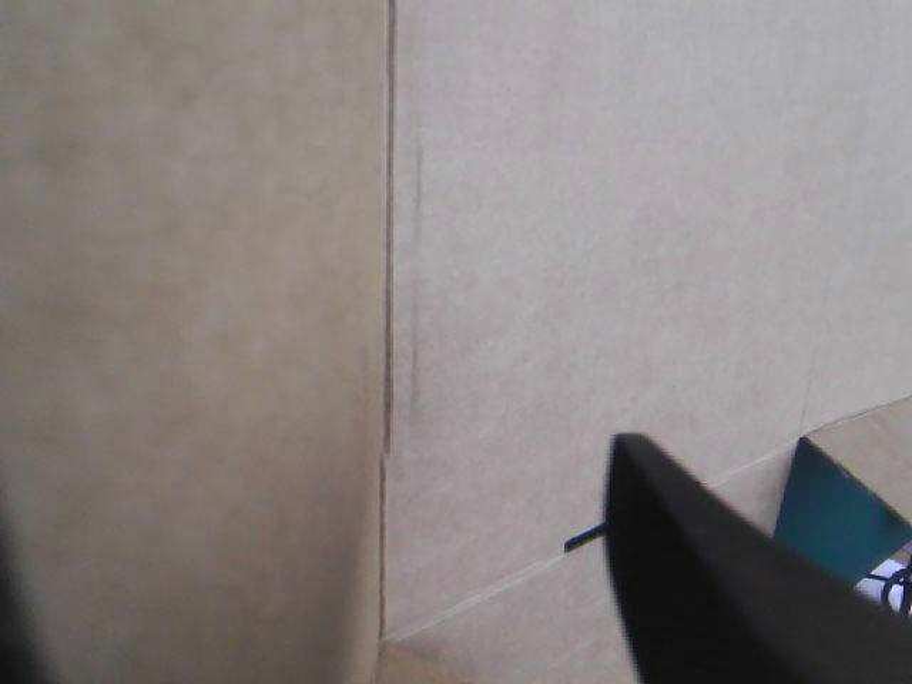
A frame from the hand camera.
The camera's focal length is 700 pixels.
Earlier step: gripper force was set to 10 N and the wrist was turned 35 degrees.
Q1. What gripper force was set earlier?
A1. 10 N

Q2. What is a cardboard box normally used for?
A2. It is used for storing, packing or shipping things.

Q3. In the approach direction, what's the distance between the fingertips and the box near (572, 257)? A rough figure will do. Reply in plain English.
A3. Along the gripper's pointing direction, the box near (572, 257) lies ahead of the fingertips by 7 cm.

Q4. Lateral shift needed to align the end effector with the box near (572, 257)? A rough figure will do. Reply in plain English.
A4. Seen from the wrist camera, the box near (572, 257) is offset from the fingertips by 3 cm to the right.

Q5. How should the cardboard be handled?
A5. Gently, without crushing or tearing it.

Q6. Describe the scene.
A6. Plain tan and pale greyish panels that look like cardboard fill most of the view, meeting at a vertical seam. Dark, blurry gripper fingers reach in from the bottom corners. A teal patch and some thin dark lines on a white area show at the right edge.

